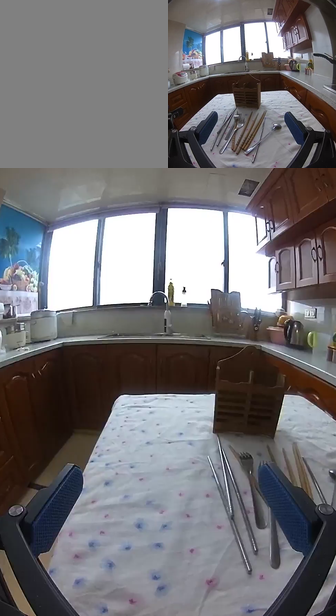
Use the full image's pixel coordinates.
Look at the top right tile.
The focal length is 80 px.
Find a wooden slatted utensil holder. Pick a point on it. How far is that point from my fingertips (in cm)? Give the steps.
Where the fingertips would meet: pixel (251, 110), depth ≈ 12.9 cm
Wooden slatted utensil holder: pixel (246, 95), depth ≈ 42.4 cm
Ahead = object depth - fingertip depth = 42.4 - 12.9 = 29.5 cm
Right of the fingertips ≈ -2.1 cm
Down from the fingertips ≈ -0.3 cm
Total distance = √(ahead² + right² + down²) = √(29.5² + (-2.1)² + (-0.3)²) = 29.6 cm
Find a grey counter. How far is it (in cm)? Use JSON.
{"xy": [313, 82], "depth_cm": 47.0}
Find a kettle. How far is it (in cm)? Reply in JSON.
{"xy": [293, 65], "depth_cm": 132.8}
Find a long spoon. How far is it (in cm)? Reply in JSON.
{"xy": [265, 135], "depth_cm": 24.0}
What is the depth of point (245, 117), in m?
0.352
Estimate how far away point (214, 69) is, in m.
2.037
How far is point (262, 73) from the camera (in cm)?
136.9
